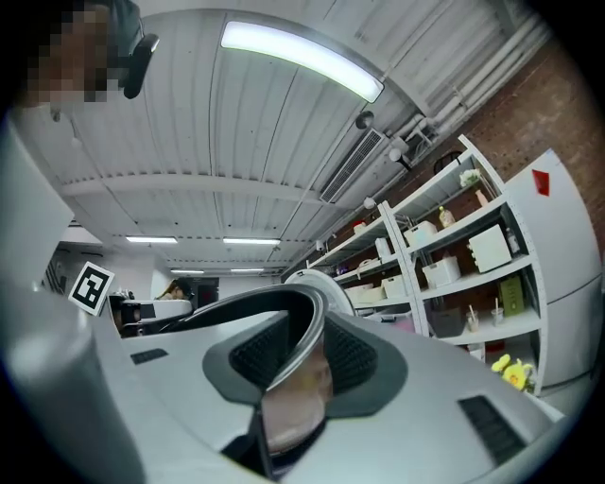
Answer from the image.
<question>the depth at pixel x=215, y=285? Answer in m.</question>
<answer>approximately 5.181 m</answer>
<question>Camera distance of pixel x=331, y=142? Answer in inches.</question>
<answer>approximately 60.6 in</answer>
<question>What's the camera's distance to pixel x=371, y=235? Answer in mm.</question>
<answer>approximately 1750 mm</answer>
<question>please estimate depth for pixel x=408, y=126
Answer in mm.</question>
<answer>approximately 1144 mm</answer>
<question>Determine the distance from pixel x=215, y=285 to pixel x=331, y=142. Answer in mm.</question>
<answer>approximately 6259 mm</answer>
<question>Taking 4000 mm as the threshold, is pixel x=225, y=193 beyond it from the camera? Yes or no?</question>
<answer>no</answer>
